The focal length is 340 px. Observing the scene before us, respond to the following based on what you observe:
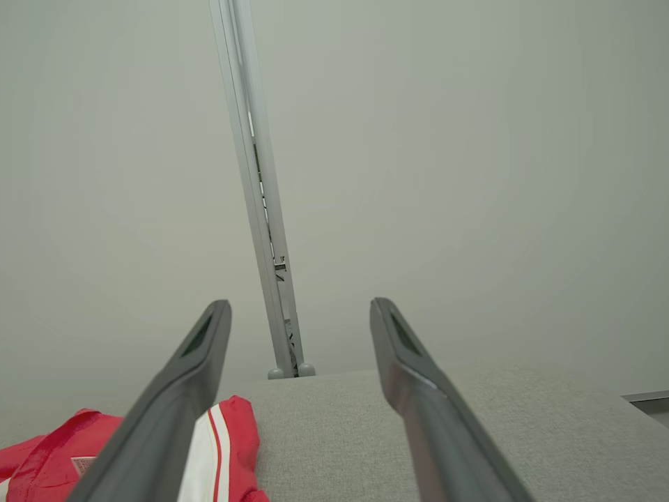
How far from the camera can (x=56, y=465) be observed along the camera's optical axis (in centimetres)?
28.4

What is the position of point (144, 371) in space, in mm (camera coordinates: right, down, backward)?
(-444, 282, -740)

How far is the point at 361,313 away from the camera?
76.1cm

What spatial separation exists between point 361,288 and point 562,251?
0.413 m

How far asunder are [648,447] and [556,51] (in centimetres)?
66.5

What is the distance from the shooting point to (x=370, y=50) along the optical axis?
67.6 centimetres

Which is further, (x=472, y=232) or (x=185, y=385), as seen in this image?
(x=472, y=232)

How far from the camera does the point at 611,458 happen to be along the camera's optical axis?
305mm

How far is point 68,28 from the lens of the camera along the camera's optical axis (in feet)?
2.043

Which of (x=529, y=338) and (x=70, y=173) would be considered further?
(x=529, y=338)

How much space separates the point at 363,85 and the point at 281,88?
0.157 metres

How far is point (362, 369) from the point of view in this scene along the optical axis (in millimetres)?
785

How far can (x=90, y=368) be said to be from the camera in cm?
73.2

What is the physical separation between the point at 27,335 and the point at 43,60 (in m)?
0.597

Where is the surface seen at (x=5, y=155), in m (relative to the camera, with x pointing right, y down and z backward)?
(-0.686, -0.203, -0.647)

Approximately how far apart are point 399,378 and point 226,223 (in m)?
0.674

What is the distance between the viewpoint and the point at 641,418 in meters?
0.362

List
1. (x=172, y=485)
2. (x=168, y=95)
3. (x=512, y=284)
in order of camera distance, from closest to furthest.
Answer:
(x=172, y=485) < (x=168, y=95) < (x=512, y=284)

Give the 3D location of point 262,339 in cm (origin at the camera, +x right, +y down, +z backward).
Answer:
(-16.4, 20.1, -75.2)

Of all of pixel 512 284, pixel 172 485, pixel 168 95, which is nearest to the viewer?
pixel 172 485

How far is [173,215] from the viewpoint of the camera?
27.30 inches

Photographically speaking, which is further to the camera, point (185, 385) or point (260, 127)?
point (260, 127)

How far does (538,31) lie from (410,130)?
0.278m
